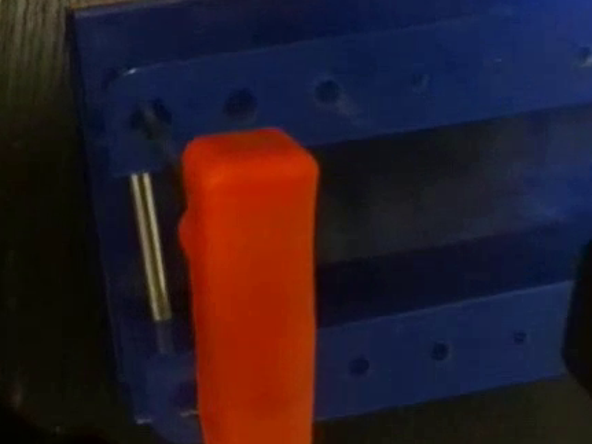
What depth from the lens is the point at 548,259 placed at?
0.329 meters

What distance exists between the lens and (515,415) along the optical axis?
420 mm

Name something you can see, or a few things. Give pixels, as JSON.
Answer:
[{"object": "blue rack", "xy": [485, 55]}]

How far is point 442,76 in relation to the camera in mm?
293

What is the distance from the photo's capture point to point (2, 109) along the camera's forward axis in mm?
329

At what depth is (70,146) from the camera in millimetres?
338

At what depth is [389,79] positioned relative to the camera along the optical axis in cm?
28.9

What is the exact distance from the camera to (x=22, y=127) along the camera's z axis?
13.09 inches
